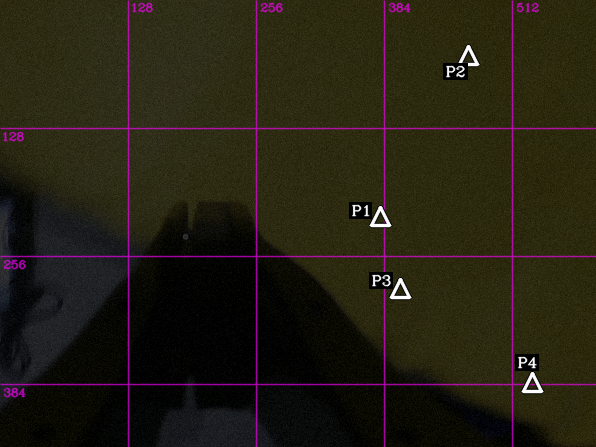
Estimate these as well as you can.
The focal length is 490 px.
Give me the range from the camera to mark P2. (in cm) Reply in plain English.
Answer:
Its depth is about 19.6 cm.
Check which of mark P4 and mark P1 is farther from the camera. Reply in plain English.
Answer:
The farther one is mark P4.
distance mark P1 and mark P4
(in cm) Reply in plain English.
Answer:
Roughly 11.2 cm.
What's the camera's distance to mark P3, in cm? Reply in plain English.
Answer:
That's 20.1 cm.
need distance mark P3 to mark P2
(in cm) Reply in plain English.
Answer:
Roughly 9.0 cm.
